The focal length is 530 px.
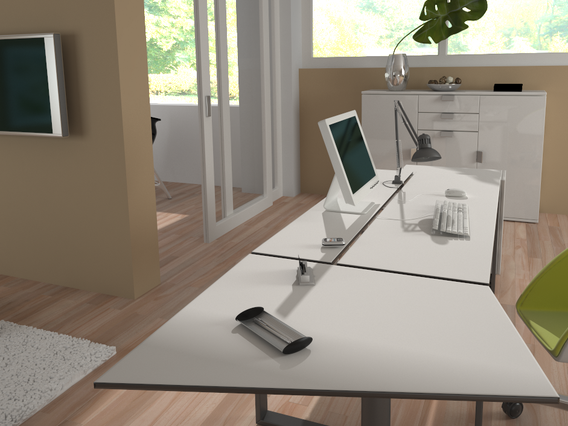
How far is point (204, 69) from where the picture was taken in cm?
381

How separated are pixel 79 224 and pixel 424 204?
203 centimetres

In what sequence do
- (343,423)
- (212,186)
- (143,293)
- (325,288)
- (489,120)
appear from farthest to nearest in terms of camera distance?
(489,120) → (212,186) → (143,293) → (343,423) → (325,288)

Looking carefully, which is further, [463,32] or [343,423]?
[463,32]

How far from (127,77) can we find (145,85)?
0.54 ft

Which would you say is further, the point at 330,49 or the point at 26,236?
the point at 330,49

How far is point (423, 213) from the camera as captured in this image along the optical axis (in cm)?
235

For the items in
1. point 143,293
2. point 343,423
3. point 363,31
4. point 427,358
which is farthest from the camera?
point 363,31

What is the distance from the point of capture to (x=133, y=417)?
2.19m

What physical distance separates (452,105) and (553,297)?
2.79 meters

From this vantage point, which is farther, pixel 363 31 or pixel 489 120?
pixel 363 31

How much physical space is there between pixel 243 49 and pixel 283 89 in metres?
0.91

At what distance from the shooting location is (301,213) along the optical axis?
193 inches

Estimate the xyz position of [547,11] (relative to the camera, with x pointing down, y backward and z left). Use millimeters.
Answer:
(-1734, -4390, -2272)

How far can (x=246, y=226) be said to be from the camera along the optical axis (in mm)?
4543

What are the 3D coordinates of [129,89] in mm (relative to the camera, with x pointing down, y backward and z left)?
(-693, -2943, 870)

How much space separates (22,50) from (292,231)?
6.43 ft

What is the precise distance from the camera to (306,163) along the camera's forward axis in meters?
5.53

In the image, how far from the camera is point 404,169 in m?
3.37

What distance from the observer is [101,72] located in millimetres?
2896

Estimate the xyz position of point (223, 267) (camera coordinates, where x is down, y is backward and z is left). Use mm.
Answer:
(362, -3678, 413)

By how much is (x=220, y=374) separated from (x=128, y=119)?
210cm

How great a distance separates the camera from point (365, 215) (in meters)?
2.34
